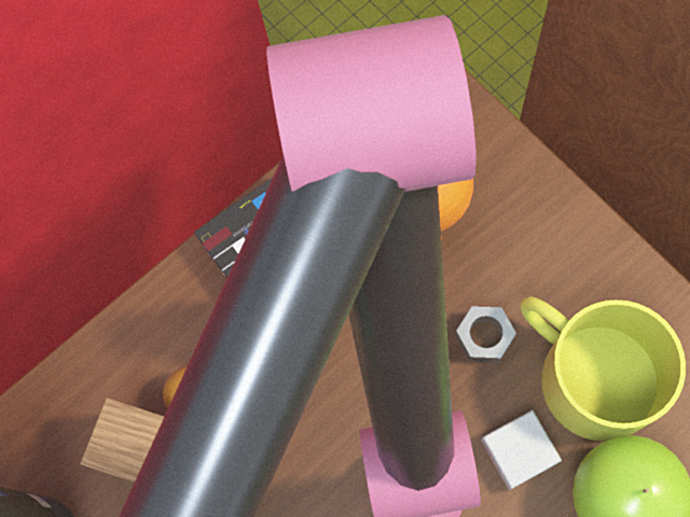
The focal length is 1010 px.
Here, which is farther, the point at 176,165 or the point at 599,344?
the point at 176,165

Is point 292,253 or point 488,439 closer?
point 292,253

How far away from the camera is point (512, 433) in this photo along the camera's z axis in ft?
2.381

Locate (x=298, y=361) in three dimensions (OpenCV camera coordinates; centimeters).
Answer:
(-1.4, 3.2, 30.9)

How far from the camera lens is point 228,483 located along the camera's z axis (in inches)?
12.18

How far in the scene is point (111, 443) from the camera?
69.6cm

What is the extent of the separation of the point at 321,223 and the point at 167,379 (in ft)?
1.547

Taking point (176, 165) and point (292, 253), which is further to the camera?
point (176, 165)

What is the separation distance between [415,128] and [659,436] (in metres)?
0.519

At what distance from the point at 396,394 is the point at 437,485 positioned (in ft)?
0.352

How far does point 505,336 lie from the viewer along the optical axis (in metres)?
0.748

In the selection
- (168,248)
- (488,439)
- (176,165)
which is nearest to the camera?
(488,439)

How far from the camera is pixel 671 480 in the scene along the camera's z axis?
66.1cm

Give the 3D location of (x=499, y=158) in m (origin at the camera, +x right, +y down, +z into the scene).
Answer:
(0.125, -0.081, 0.811)

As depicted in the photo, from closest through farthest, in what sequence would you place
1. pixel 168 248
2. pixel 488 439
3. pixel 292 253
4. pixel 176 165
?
pixel 292 253 → pixel 488 439 → pixel 176 165 → pixel 168 248

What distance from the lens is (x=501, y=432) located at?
72.7 centimetres

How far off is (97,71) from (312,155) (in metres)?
0.886

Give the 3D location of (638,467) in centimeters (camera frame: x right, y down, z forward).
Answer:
(19.5, 13.9, 66.3)

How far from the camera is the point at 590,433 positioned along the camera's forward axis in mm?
718

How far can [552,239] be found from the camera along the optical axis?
0.788 meters

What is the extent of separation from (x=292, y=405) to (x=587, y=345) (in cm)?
48.8

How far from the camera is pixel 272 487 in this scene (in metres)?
0.747

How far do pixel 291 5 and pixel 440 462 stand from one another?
55.26 inches
